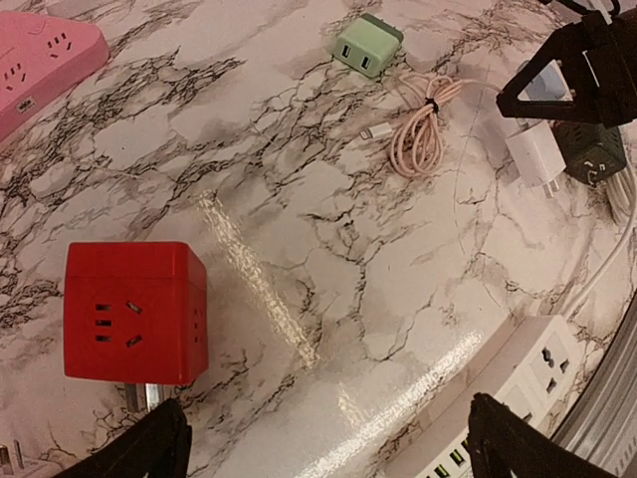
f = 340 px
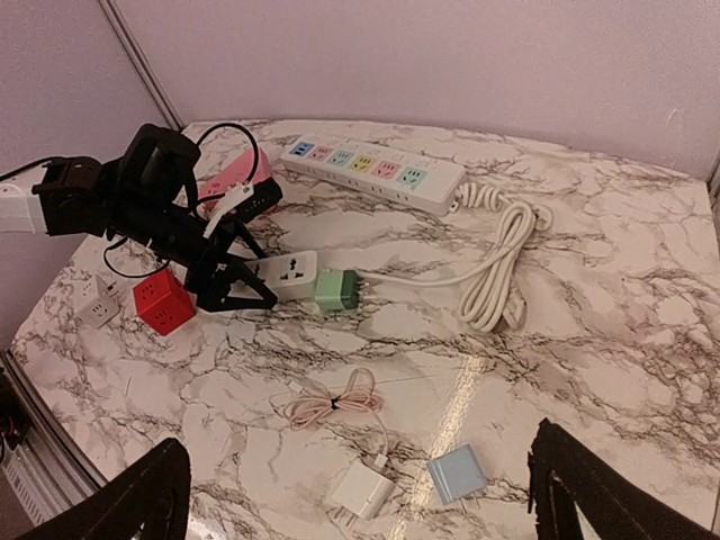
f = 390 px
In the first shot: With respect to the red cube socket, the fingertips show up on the right side of the frame.
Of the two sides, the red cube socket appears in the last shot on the left.
